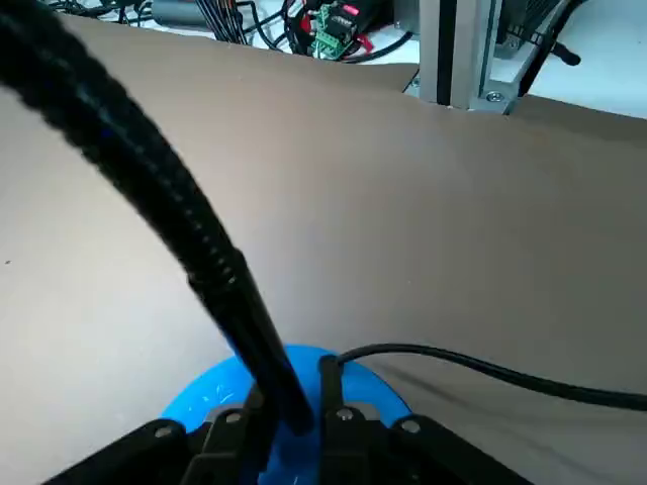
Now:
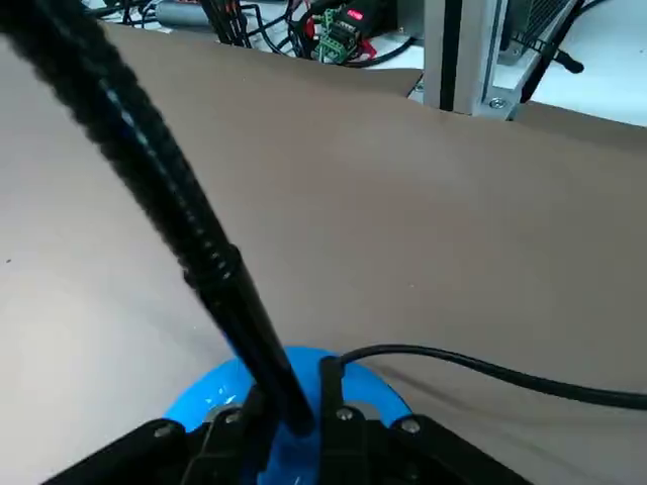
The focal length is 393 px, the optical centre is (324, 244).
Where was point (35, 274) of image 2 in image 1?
[32, 275]
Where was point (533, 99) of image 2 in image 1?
[530, 92]
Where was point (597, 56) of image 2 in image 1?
[595, 48]
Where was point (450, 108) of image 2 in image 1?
[447, 103]
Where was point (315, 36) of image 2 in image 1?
[312, 32]
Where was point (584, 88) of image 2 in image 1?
[582, 80]
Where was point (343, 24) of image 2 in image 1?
[339, 19]
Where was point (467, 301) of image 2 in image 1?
[465, 298]
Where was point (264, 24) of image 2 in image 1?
[260, 21]
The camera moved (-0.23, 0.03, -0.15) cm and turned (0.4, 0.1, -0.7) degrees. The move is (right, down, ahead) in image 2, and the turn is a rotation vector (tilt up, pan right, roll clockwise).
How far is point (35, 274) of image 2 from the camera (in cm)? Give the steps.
Same point in image 1: (32, 275)
Lens distortion: small
With the camera's turn undone = (32, 275) rotated by (-0.4, -0.1, 0.7) degrees = (30, 274)
Disparity in x = 30 - 35 = -5 px, too small to triangulate
Depth by eye ≈ 27.2 cm
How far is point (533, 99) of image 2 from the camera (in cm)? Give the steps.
Same point in image 1: (530, 92)
Lens distortion: small
With the camera's turn undone = (530, 92) rotated by (-0.4, -0.1, 0.7) degrees = (530, 98)
Disparity in x = 530 - 533 = -3 px, too small to triangulate
Depth by eye ≈ 28.9 cm
